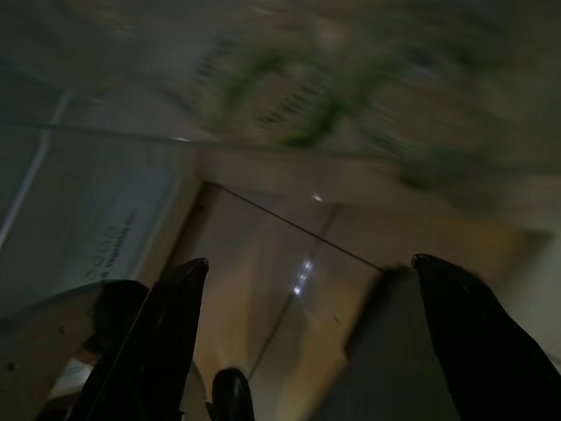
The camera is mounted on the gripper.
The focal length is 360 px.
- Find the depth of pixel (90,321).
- 375 mm.
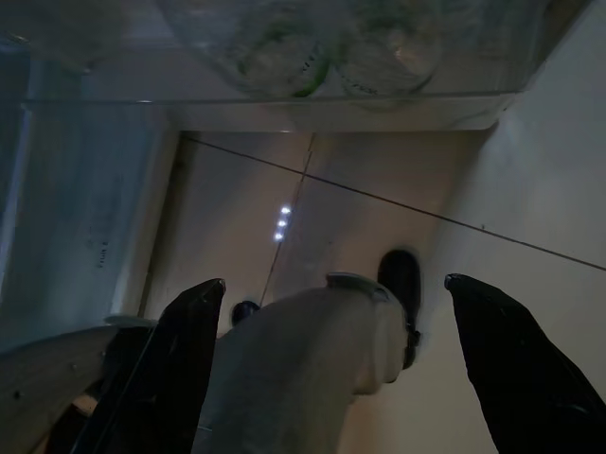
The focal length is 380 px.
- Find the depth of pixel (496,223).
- 599 mm.
